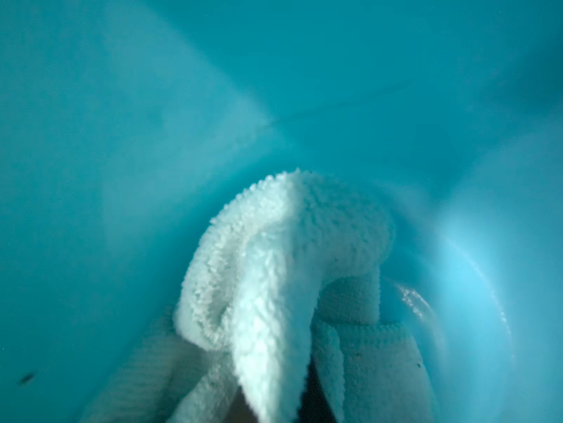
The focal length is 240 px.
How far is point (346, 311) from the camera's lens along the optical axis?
0.098 metres

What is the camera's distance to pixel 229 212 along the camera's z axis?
7.4 centimetres

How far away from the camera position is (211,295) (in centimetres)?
7.9

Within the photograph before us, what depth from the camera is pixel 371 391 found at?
0.092m

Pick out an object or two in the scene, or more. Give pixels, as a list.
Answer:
- cloth (271, 264)

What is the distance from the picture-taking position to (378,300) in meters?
0.099

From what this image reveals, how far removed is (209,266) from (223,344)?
25mm

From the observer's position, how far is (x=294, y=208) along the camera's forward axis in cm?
7.1

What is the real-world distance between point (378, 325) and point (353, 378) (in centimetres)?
2.1

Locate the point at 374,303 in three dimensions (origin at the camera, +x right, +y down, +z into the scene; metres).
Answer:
(0.038, 0.035, 0.099)

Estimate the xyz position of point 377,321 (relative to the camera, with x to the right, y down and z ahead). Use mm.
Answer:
(40, 43, 102)

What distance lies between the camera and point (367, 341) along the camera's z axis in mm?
95

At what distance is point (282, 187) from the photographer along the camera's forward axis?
72 millimetres
